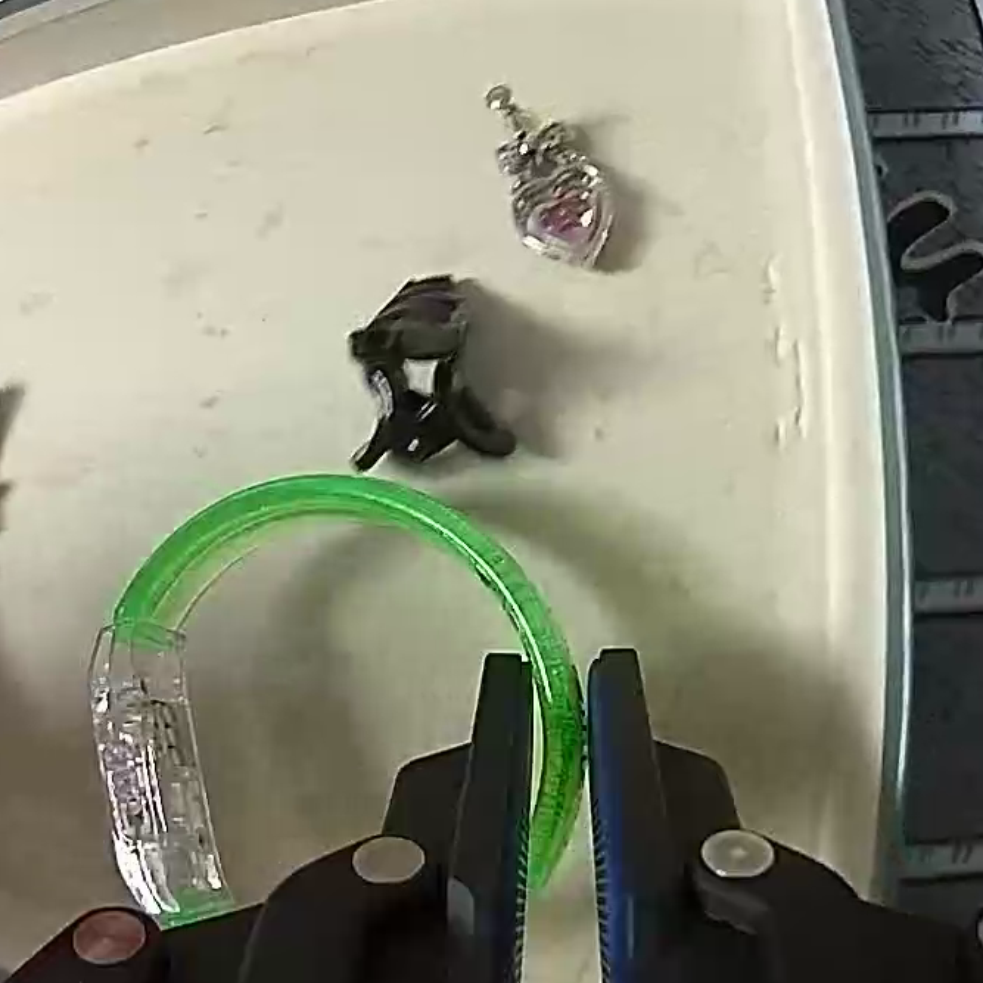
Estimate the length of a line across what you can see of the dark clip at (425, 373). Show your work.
True size ≈ 3.1 cm
Edge pixels: (416, 280), (434, 456)
Apparent size = √((434 - 416)² + (456 - 280)²) = 177 px
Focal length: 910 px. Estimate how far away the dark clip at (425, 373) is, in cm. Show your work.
Depth = focal length · true size / apparent size = 910 · 3.1 / 177 = 15.9 cm
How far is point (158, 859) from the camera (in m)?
0.125
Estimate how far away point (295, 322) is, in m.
0.165
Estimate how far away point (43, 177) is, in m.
0.193
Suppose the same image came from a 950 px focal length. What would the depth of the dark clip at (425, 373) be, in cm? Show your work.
Depth = focal length · true size / apparent size = 950 · 3.1 / 177 = 16.6 cm
